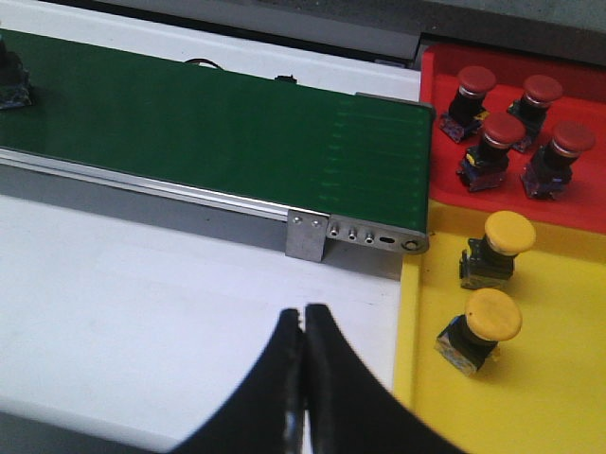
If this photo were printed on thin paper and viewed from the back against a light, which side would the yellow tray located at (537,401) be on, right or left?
left
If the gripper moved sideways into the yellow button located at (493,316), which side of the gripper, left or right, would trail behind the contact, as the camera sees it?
left
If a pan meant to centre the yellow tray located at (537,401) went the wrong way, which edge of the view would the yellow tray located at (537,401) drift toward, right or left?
right
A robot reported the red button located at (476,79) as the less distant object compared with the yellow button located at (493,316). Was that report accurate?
no
